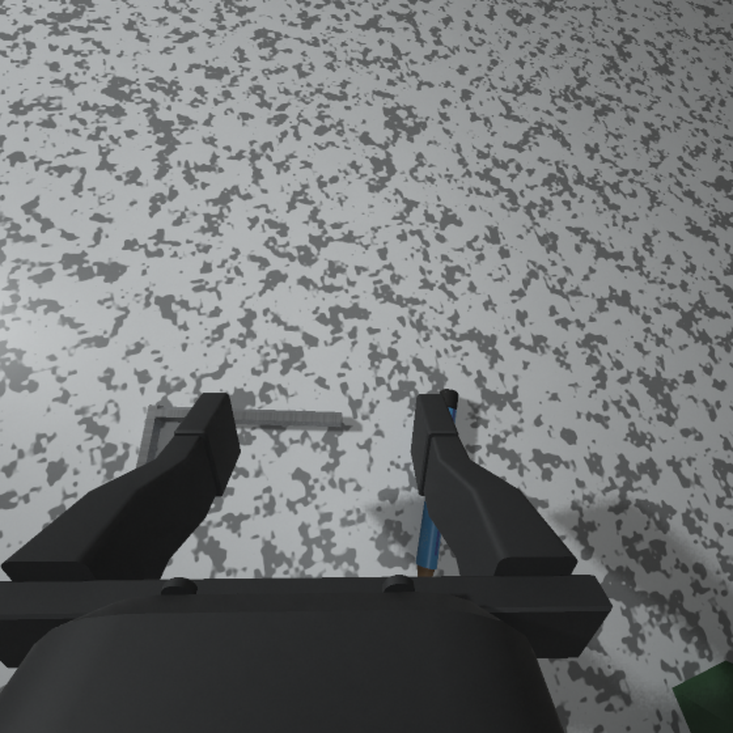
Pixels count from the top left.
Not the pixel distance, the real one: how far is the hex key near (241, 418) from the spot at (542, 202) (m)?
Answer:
approximately 0.214 m
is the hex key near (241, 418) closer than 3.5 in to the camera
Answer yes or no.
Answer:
no
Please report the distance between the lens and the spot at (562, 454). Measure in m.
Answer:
approximately 0.165 m
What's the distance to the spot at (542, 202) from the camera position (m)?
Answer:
approximately 0.211 m
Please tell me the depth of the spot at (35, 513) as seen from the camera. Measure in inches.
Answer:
approximately 5.2 in
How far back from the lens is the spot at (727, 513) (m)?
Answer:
approximately 0.166 m
